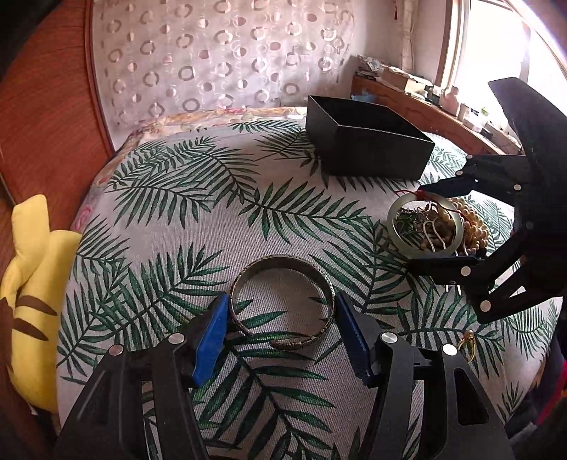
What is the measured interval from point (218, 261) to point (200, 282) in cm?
2.0

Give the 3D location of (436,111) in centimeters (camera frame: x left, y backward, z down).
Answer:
(-106.0, -102.0, -89.6)

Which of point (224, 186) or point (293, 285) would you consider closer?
point (293, 285)

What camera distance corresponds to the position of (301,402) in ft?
0.30

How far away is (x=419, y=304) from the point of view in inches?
5.10

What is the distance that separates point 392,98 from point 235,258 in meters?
1.95

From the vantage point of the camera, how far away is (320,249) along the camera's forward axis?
0.16 meters

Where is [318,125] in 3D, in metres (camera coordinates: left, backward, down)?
(-0.041, -0.227, -0.136)

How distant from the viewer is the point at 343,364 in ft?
0.35

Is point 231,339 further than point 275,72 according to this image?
No

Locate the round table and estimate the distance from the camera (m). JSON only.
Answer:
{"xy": [177, 212], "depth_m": 0.176}

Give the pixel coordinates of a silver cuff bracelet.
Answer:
[283, 301]

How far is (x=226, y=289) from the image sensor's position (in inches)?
5.24

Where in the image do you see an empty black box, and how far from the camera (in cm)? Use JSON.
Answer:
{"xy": [368, 142], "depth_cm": 18.7}

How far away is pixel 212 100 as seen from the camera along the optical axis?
63.47 inches

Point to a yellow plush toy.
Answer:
(31,294)

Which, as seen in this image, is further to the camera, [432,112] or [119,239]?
[432,112]

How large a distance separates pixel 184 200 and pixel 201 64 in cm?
194.9

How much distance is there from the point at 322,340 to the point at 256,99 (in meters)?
2.15

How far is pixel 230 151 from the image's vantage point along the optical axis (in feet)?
0.81

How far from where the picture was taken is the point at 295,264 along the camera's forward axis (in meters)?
0.14
